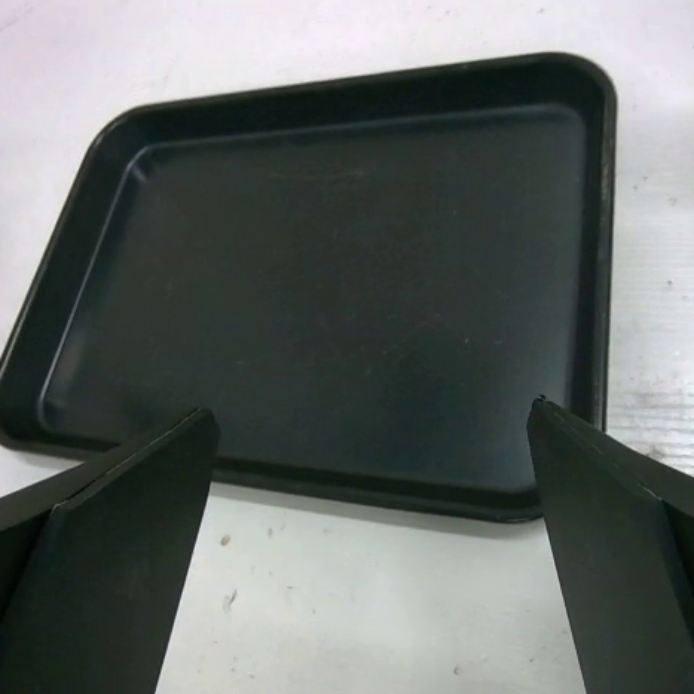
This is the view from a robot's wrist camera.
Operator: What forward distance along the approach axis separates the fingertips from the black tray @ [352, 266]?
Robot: 15.7 centimeters
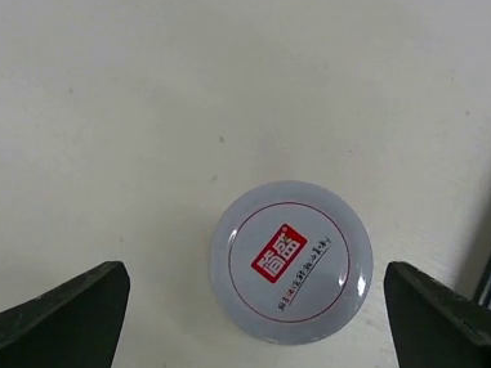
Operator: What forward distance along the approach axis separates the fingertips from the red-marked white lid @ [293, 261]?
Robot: 2.0 centimeters
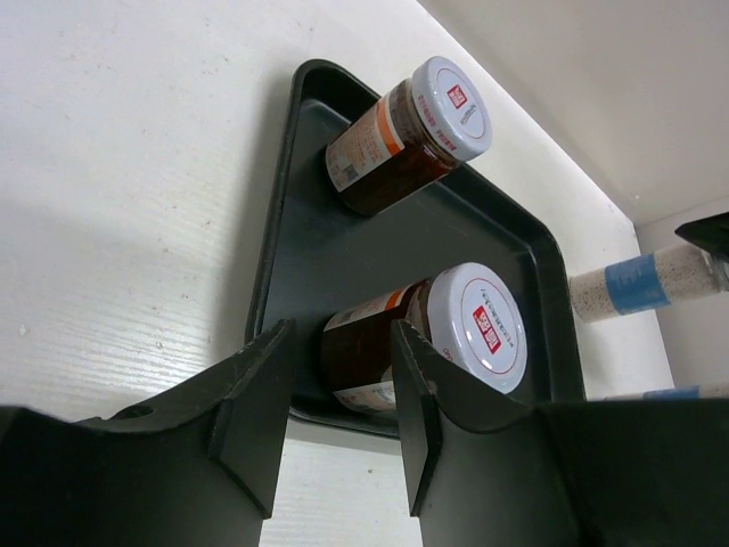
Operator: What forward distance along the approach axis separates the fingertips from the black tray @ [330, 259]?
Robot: 10.6 centimeters
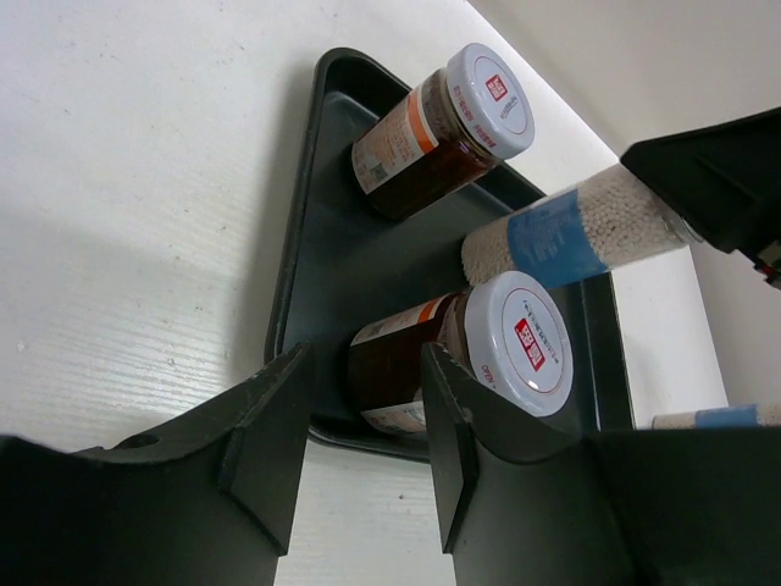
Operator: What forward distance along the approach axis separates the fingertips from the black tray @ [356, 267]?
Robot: 10.7 centimeters
